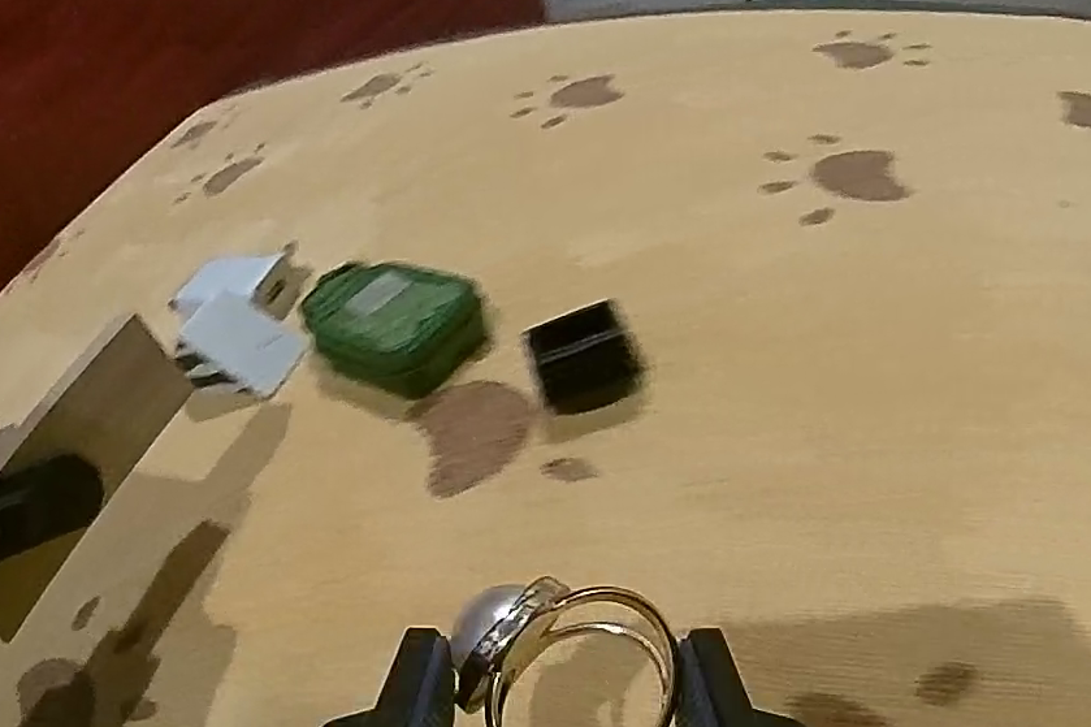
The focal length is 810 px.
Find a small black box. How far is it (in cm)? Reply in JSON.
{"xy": [583, 358], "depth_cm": 21.5}
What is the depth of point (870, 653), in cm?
15.8
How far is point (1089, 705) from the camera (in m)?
0.136
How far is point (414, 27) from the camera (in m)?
1.007
